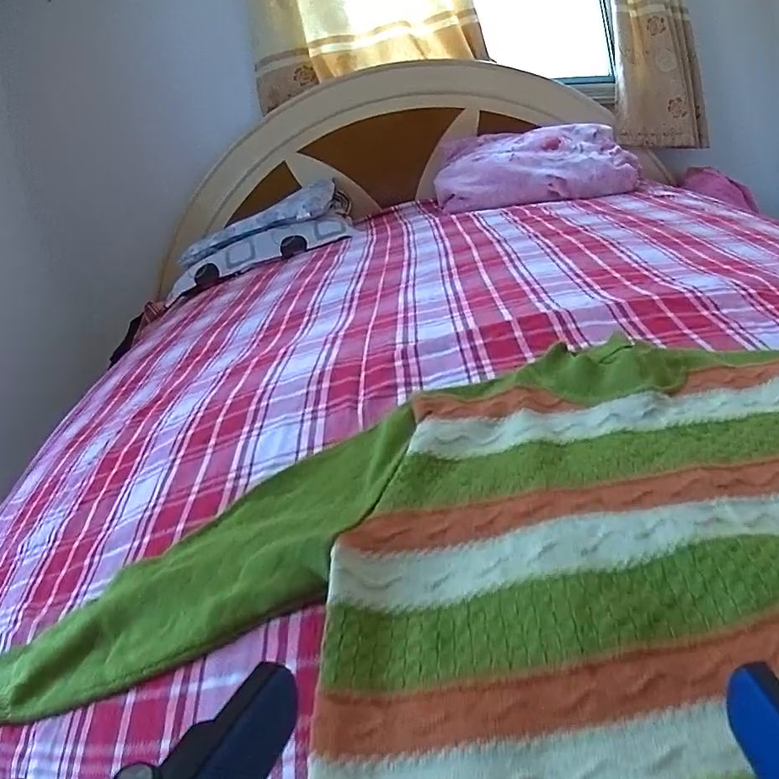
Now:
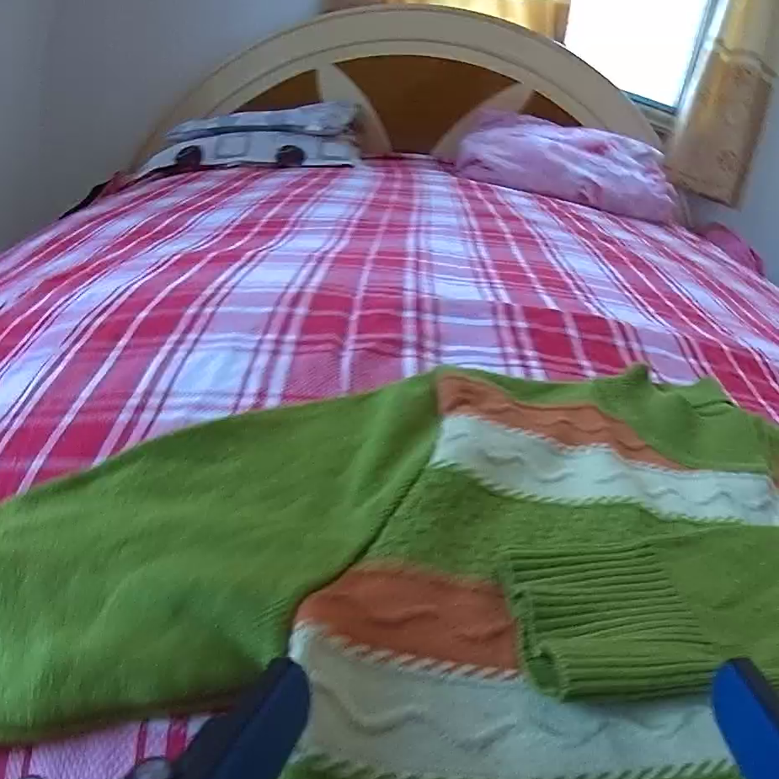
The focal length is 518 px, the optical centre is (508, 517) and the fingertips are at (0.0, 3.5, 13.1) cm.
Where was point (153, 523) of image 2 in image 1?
[260, 529]
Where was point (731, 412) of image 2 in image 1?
[624, 354]
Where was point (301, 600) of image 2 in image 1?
[340, 538]
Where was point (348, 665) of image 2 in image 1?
[363, 562]
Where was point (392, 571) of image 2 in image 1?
[386, 514]
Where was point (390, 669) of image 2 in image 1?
[386, 559]
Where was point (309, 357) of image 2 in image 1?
[336, 414]
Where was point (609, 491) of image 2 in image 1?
[522, 437]
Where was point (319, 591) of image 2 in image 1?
[349, 531]
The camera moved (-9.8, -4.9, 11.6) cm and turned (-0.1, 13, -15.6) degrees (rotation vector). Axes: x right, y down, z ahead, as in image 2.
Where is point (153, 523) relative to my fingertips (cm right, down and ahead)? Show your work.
Match in image 1: (260, 529)
Lens distortion: too large to triangulate
Depth ≈ 16.1 cm
Right of the camera ≈ -13.3 cm
Down from the camera ≈ 0.2 cm
From the fingertips = (right, down, depth) - fingertips = (-13.3, 0.2, 16.1) - (0.0, 3.5, 13.1) = (-13.3, -3.3, 3.0) cm
If I closed now, would that point be between the fingertips? no
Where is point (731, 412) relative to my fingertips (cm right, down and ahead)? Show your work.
Match in image 1: (624, 354)
Lens distortion: large, but it has little effect on this depth
Without the rotation = (624, 354) rotated by (0.1, -13, 15.6) degrees = (544, 379)
Shift in x = 544 - 731 = -187 px
Pixels from centre = 544 - 508 = 36 px
Depth = (focal length × move right - pixels from centre × move ahead) / shift = (518 × (-9.8) - 36 × 11.6) / (-187) = (-5076.4 - 417.6) / (-187) = -5494 / (-187) = 29.4 cm
Right of the camera ≈ 13.8 cm
Down from the camera ≈ -6.5 cm
From the fingertips = (right, down, depth) - fingertips = (13.8, -6.5, 29.4) - (0.0, 3.5, 13.1) = (13.8, -10.0, 16.3) cm
If I closed now, would that point be between the fingertips? no
